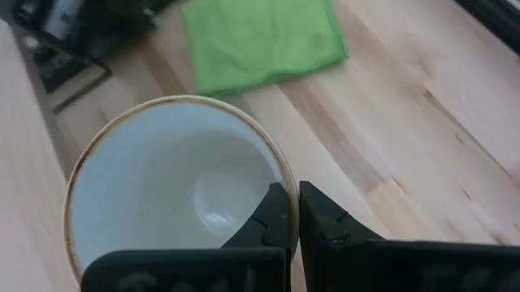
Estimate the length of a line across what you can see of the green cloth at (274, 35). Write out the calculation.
Actual span: about 18.9 cm
Edges: (189, 51), (337, 24)
Span in pixels = sqrt((337 - 189)^2 + (51 - 24)^2) = 150 px
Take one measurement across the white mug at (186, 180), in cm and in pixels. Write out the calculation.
Actual span: about 9.0 cm
Edges: (66, 197), (289, 166)
Span in pixels = sqrt((289 - 66)^2 + (197 - 166)^2) = 225 px
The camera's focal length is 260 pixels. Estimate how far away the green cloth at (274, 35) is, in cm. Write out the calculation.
Depth = focal length * actual span / span in pixels = 260 * 18.9 / 150 = 32.8 cm
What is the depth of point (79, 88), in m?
0.388
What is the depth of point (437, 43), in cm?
30.3
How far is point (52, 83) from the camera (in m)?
0.386
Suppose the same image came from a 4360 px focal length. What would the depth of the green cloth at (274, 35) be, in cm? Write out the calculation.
Depth = focal length * actual span / span in pixels = 4360 * 18.9 / 150 = 549.4 cm
